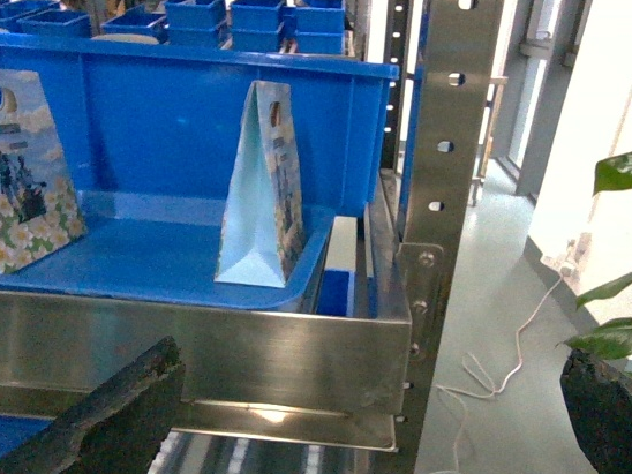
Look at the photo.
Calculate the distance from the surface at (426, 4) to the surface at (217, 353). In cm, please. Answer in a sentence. The surface at (426, 4) and the surface at (217, 353) are 28.0 centimetres apart.
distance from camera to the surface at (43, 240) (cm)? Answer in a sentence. The camera sees the surface at (43, 240) at a depth of 39.8 centimetres.
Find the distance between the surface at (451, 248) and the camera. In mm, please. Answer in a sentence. The surface at (451, 248) is at a depth of 396 millimetres.
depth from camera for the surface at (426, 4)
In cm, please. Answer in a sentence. The surface at (426, 4) has a depth from the camera of 32.7 centimetres.
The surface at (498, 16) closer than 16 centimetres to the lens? No.
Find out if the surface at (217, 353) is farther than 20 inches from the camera No.
